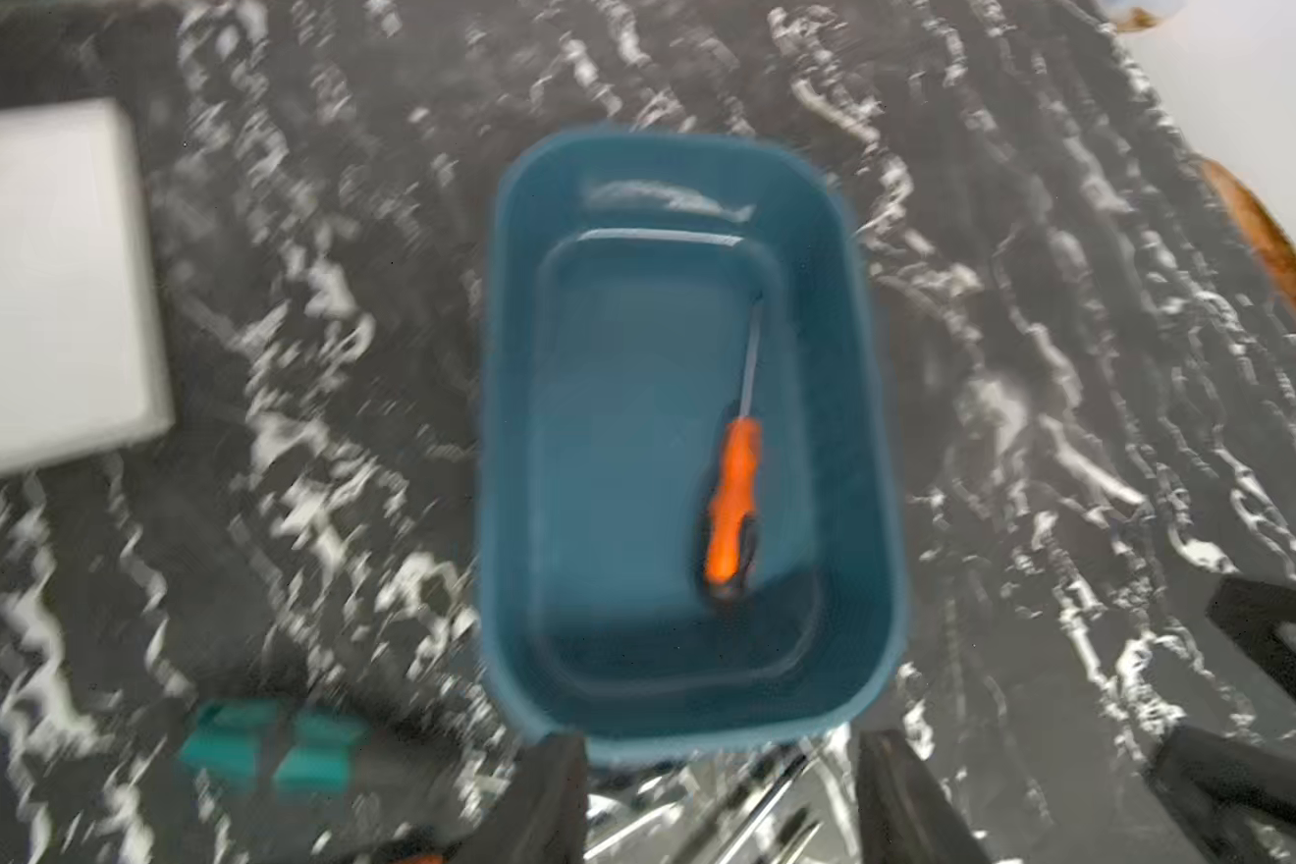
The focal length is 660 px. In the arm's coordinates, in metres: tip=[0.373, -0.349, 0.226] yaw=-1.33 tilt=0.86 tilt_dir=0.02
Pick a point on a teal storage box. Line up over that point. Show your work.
Teal storage box: at (646, 229)
Going straight down, the gripper lands at: (608, 696)
Gap right in the picture ~ 0.006 m
Gap up in the picture ~ 0.219 m
Picture right, in the arm's axes = (cos(yaw), sin(yaw)) = (cos(-1.33), sin(-1.33)) = (0.238, -0.971)
Picture up, in the arm's axes = (-sin(yaw), cos(yaw)) = (0.971, 0.238)
Move = gap right * picture right + gap up * picture up = 0.006 * (0.238, -0.971) + 0.219 * (0.971, 0.238) = (0.214, 0.046) m
Target = tip + move = (0.373, -0.349) + (0.214, 0.046) = (0.587, -0.303) m
Distance to move = sqrt(0.214**2 + 0.046**2) = 0.219 m
Already lined up (within 0.02 m)? 0.219 >= 0.02, so no
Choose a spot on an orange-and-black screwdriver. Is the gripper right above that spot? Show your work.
Orange-and-black screwdriver: at (731, 508)
Going straight down, the gripper lands at: (608, 696)
Gap right in the picture ~ 0.052 m
Gap up in the picture ~ 0.077 m
Picture right, in the arm's axes = (cos(yaw), sin(yaw)) = (cos(-1.33), sin(-1.33)) = (0.238, -0.971)
Picture up, in the arm's axes = (-sin(yaw), cos(yaw)) = (0.971, 0.238)
Move = gap right * picture right + gap up * picture up = 0.052 * (0.238, -0.971) + 0.077 * (0.971, 0.238) = (0.087, -0.032) m
Target = tip + move = (0.373, -0.349) + (0.087, -0.032) = (0.460, -0.381) m
Distance to move = sqrt(0.087**2 + (-0.032)**2) = 0.093 m
Lined up (within 0.02 m)? 0.093 >= 0.02, so no
